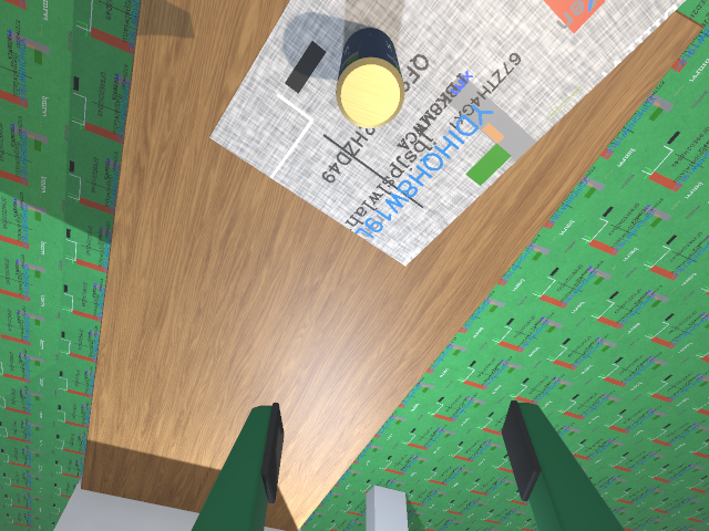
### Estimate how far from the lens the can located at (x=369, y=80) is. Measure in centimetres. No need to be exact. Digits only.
33

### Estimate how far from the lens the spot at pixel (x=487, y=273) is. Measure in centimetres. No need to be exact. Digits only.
61

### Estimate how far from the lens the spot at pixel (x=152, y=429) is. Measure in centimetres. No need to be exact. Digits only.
85

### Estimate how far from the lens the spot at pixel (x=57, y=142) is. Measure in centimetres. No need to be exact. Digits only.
130

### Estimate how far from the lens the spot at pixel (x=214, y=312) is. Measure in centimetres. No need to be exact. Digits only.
66

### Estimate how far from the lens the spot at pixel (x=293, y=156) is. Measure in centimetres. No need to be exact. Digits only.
51

